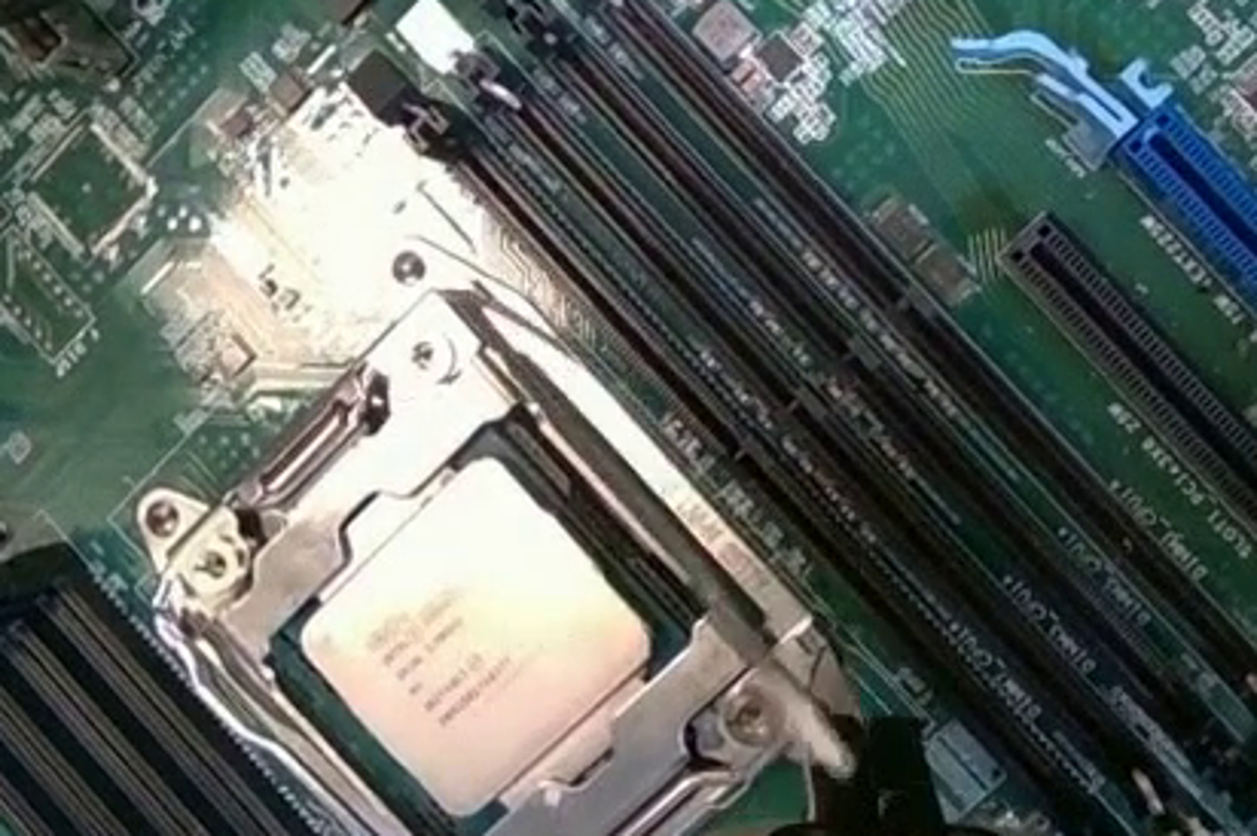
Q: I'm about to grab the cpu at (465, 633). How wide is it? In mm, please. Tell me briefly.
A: Roughly 41 mm.
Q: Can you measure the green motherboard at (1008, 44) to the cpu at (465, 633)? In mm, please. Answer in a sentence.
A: The distance is about 108 mm.
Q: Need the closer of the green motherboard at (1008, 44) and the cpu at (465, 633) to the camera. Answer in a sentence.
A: The green motherboard is nearer the lens.
